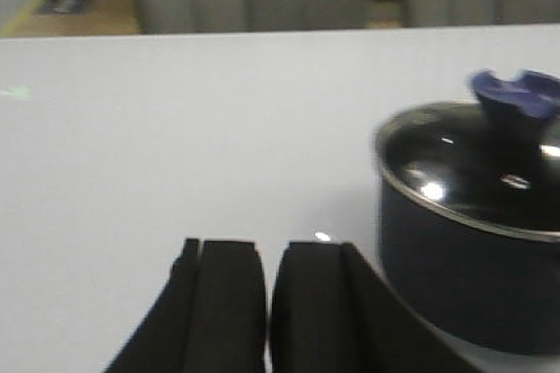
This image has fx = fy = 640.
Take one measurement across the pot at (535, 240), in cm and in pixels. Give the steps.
Physical size ≈ 16.2 cm
Edges: (532, 353), (539, 73)
Size in the image = √((539 - 532)² + (353 - 73)²) = 280 px
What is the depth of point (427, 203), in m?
0.355
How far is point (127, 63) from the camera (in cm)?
79.7
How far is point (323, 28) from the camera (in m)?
1.299
